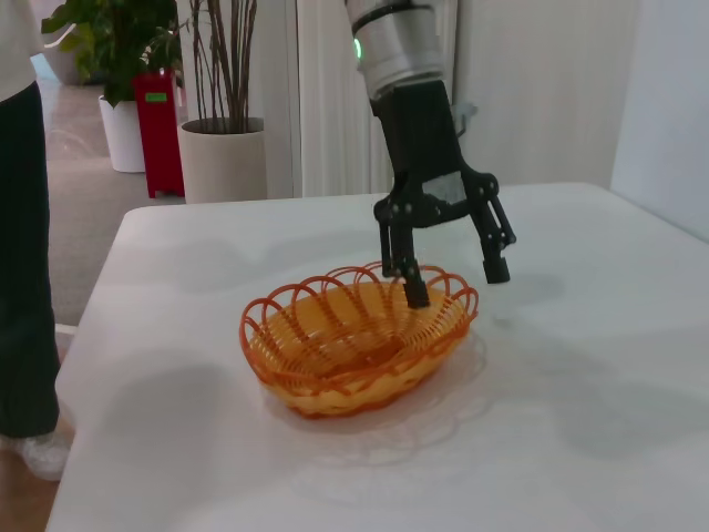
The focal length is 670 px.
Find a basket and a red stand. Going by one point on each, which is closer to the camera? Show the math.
Basket: at (356, 343), depth ≈ 48.3 cm
Red stand: at (158, 128), depth ≈ 306.3 cm
Compare the depths: 48.3 < 306.3
Closer to the camera: basket
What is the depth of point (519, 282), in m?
0.586
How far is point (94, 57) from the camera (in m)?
3.255
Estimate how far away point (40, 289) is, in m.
1.309
